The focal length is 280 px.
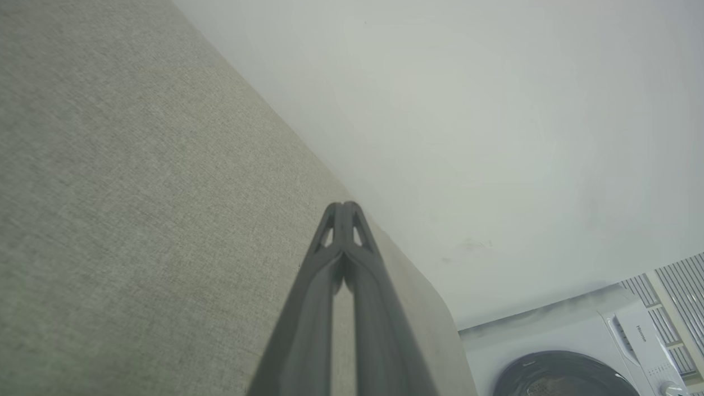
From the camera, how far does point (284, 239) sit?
0.843ft

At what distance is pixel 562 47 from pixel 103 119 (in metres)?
0.708

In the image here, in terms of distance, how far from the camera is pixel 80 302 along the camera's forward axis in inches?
5.01

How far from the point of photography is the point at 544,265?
2.998 feet

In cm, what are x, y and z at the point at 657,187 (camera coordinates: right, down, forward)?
(83.3, -2.8, 70.5)

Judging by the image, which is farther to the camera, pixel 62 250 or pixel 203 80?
pixel 203 80

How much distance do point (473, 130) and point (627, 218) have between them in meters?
0.582

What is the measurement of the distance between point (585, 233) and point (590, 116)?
40.1cm

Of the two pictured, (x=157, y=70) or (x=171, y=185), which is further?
(x=157, y=70)

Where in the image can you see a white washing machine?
(578, 356)

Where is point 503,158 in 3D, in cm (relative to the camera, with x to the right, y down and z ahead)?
(37.0, -9.8, 66.6)

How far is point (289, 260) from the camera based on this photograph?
24.9cm

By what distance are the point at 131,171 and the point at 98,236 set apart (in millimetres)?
48

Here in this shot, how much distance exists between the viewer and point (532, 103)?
22.88 inches

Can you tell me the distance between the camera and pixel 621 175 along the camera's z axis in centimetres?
68.3

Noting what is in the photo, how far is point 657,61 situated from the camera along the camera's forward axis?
1.694ft

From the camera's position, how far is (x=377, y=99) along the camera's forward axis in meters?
0.585
